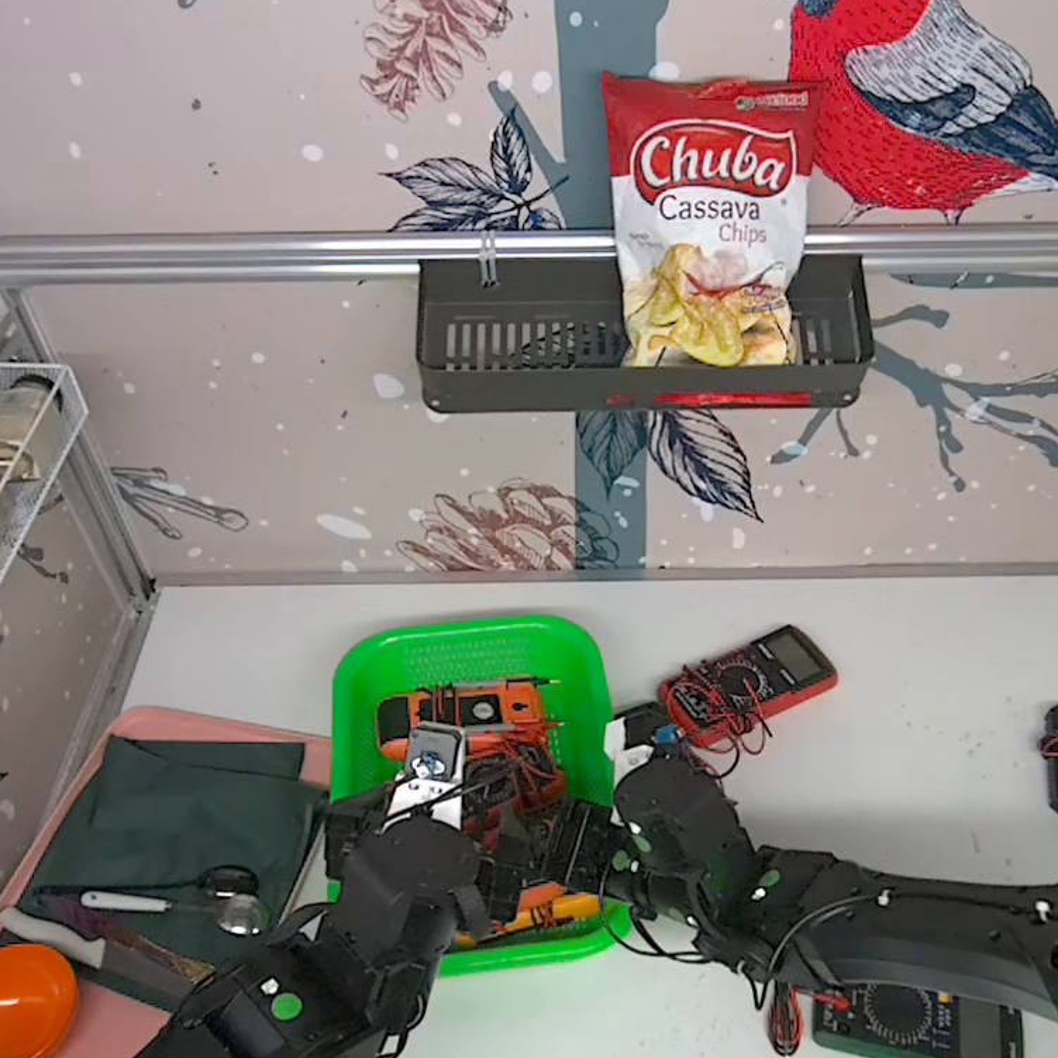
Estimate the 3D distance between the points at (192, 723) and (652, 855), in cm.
62.5
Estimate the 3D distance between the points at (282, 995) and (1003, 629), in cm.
94.3
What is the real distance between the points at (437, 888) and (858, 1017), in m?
0.481
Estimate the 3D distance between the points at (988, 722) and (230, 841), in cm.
79.0
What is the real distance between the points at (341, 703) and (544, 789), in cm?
21.3
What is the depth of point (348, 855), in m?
0.551
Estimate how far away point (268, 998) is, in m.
0.538
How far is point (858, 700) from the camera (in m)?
1.108
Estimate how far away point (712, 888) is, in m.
0.679
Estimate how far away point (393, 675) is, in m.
1.050
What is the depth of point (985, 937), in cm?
53.1
